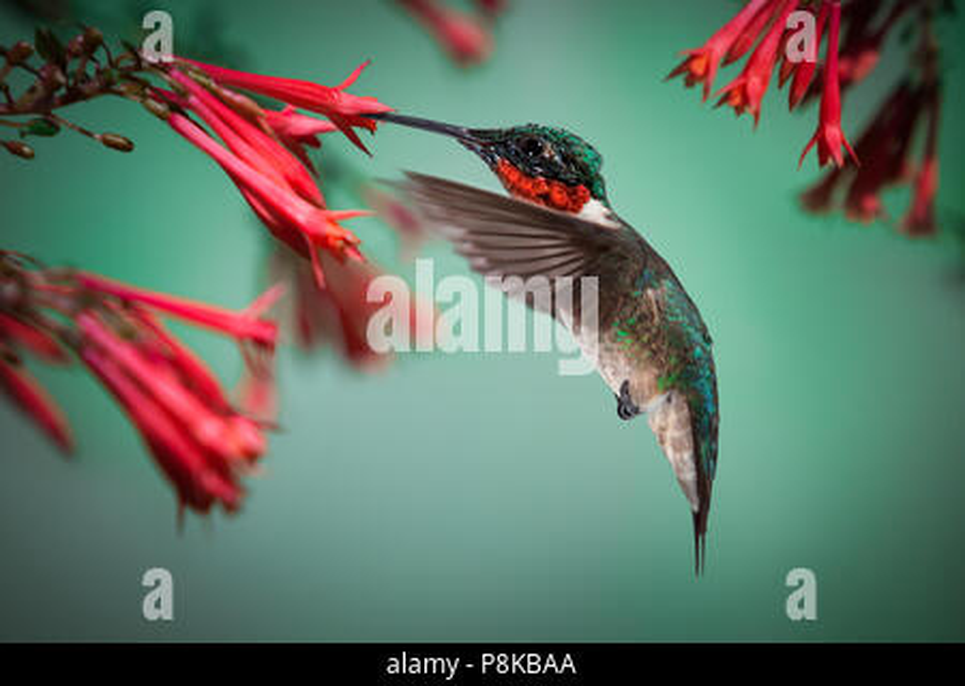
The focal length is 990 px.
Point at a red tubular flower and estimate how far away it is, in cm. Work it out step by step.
Position in the image: (307, 97)
Opposite edges: (183, 61), (391, 110)
Size in the image = √((391 - 183)² + (110 - 61)²) = 214 px
Actual size ≈ 3.1 cm
Depth = focal length × actual size / size in the image = 990 × 3.1 / 214 = 14.3 cm
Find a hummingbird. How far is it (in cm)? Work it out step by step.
Position in the image: (599, 249)
Opposite edges: (393, 112), (715, 468)
Size in the image = √((715 - 393)² + (468 - 112)²) = 480 px
Actual size ≈ 7.6 cm
Depth = focal length × actual size / size in the image = 990 × 7.6 / 480 = 15.7 cm
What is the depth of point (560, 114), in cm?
17.9
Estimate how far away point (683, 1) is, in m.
0.181
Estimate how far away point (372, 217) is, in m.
0.175
